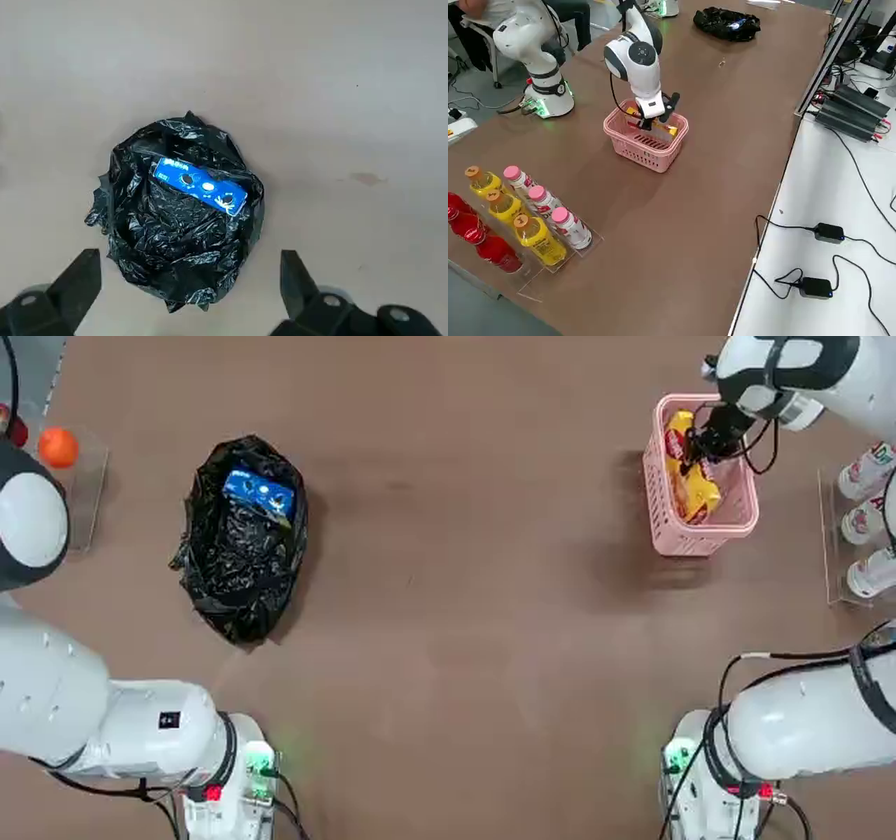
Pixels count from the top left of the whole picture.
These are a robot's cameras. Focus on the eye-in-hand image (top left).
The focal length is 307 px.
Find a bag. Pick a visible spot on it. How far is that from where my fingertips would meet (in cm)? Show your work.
Where the fingertips would meet: at (192, 254), depth ~ 15.6 cm
Bag: at (183, 233), depth ~ 64.7 cm
Forward = object depth - fingertip depth = 64.7 - 15.6 = 49.1 cm
Right of the fingertips ~ -4.4 cm
Down from the fingertips ~ 11.4 cm
Straight-line distance = sqrt(forward**2 + right**2 + down**2) = sqrt(49.1**2 + (-4.4)**2 + 11.4**2) = 50.6 cm
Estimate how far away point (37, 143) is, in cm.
61.6
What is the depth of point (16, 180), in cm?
63.1
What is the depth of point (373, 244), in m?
0.663
